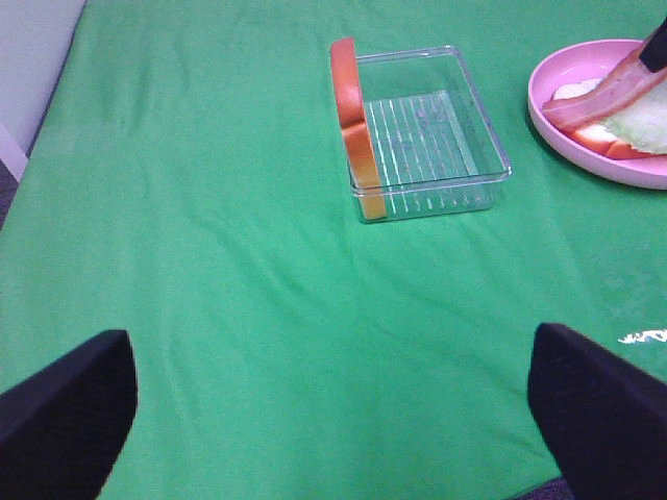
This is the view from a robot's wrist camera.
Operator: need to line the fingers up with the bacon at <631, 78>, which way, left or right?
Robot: right
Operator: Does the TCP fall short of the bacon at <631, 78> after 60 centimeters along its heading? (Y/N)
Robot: N
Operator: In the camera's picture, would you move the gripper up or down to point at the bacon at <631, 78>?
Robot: up
